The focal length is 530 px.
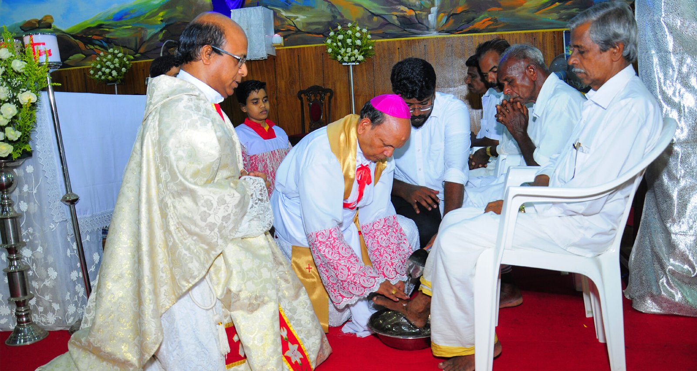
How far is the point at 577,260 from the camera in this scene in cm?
228

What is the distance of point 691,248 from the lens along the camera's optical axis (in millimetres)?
3029

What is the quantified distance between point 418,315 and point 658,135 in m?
1.40

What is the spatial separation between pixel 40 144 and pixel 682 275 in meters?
3.78

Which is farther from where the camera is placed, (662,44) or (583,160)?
(662,44)

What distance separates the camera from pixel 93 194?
3.35 meters

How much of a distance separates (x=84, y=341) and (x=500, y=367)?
192 centimetres

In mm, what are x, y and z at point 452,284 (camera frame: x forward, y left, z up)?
(2387, -473, -448)

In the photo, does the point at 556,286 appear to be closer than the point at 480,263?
No

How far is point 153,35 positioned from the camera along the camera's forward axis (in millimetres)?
8938

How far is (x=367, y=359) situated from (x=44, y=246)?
2.04 metres

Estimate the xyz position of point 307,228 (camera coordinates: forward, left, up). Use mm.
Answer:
(2840, 220, -232)

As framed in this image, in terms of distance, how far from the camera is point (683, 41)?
300cm

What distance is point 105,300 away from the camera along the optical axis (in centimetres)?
222

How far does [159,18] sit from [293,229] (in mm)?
7036

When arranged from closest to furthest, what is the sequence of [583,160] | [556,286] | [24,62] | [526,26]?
[583,160] → [24,62] → [556,286] → [526,26]

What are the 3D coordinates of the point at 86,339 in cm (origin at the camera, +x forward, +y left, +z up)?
(231, 115, -68)

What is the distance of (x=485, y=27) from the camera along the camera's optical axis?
7508 mm

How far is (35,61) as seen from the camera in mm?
2965

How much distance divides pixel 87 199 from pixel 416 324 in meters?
2.17

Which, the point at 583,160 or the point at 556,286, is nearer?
the point at 583,160

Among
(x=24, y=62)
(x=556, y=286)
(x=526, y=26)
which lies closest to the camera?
(x=24, y=62)

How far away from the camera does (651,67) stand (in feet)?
10.1
